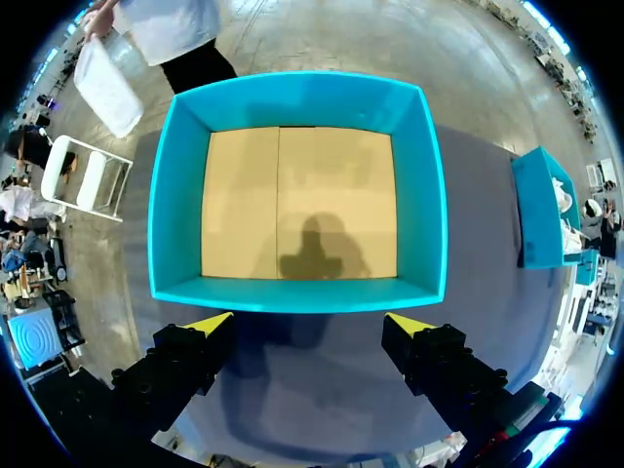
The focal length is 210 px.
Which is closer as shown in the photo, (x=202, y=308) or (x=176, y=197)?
(x=176, y=197)

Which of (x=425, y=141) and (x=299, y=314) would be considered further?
(x=299, y=314)

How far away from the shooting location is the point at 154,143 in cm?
34.5

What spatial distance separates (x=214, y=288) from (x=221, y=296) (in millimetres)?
50

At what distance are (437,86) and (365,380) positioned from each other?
0.73 metres

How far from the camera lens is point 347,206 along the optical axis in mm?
344

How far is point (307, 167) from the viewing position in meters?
0.34

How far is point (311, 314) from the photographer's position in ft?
1.14

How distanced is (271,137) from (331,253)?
23.5 centimetres

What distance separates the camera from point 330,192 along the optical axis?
0.34 m

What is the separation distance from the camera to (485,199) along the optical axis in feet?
1.15

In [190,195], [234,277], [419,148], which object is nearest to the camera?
[419,148]

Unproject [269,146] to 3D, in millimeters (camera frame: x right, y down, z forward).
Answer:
(-74, -167, 343)

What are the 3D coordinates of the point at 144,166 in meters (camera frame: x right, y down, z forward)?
(-0.387, -0.170, 0.345)

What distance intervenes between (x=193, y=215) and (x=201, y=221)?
1.11 inches

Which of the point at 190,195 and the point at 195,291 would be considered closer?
the point at 195,291

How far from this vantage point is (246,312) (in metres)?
0.34

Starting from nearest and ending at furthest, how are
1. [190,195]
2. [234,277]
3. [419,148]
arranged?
[419,148] < [190,195] < [234,277]

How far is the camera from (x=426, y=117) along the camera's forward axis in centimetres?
20.8

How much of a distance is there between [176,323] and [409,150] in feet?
1.79

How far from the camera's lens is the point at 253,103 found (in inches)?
10.63

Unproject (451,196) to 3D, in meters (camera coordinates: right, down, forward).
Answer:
(0.293, -0.088, 0.349)

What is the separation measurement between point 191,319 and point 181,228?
19.2cm
